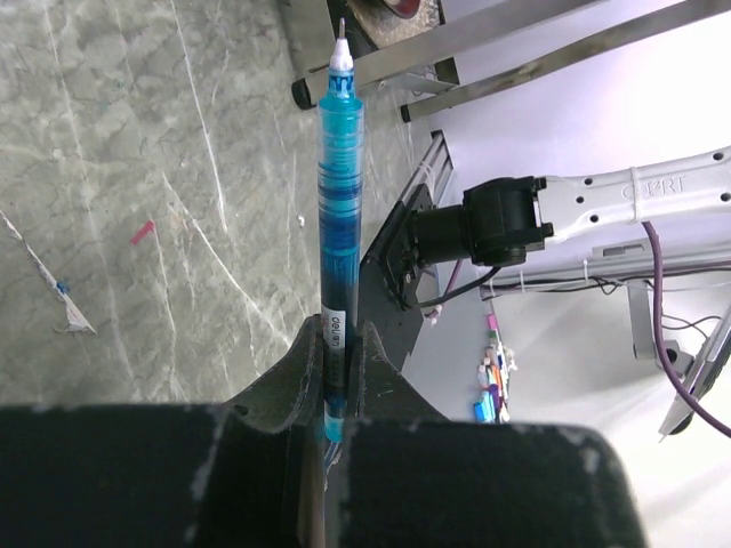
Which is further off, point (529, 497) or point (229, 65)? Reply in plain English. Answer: Point (229, 65) is deeper.
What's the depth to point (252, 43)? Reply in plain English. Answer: It's 30.7 cm away.
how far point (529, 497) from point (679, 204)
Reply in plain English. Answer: Around 44.6 cm.
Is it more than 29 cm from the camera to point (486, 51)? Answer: yes
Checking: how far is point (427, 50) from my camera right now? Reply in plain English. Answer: The camera is 30.9 cm from point (427, 50).
